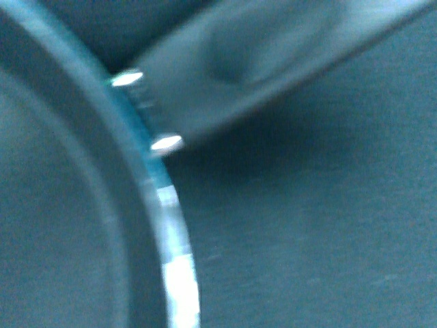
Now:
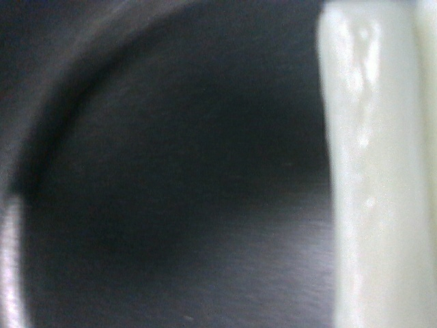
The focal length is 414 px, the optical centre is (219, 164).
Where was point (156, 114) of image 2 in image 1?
out of view
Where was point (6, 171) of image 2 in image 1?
out of view
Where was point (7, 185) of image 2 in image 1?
out of view
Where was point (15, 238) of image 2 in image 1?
out of view
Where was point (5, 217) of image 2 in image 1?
out of view
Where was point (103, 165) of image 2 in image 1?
out of view
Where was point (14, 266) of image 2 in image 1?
out of view
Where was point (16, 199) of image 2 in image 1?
out of view
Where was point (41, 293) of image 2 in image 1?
out of view
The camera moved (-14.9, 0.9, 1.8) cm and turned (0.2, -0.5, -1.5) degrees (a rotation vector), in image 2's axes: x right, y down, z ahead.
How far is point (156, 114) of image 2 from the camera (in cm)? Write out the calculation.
Same point in image 1: out of view, so can't triangulate
Depth ≈ 13.6 cm
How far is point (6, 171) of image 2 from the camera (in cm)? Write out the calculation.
Same point in image 1: out of view, so can't triangulate
Depth ≈ 13.6 cm
